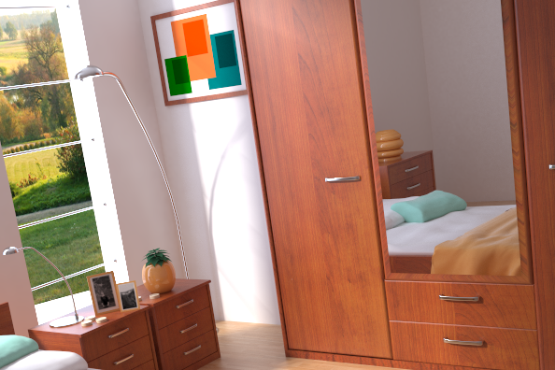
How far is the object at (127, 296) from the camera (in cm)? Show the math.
Opposite edges: (126, 282), (130, 310)
Real size ≈ 13.6 cm
Size in the image = sqrt((130 - 126)^2 + (310 - 282)^2) = 28 px
Focal length ≈ 830 px
Distance from the camera = focal length * real size / size in the image = 830 * 13.6 / 28 = 403.1 cm
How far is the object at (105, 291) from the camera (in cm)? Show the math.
Opposite edges: (99, 273), (108, 313)
Real size ≈ 19.5 cm
Size in the image = sqrt((108 - 99)^2 + (313 - 273)^2) = 41 px
Distance from the camera = focal length * real size / size in the image = 830 * 19.5 / 41 = 394.8 cm
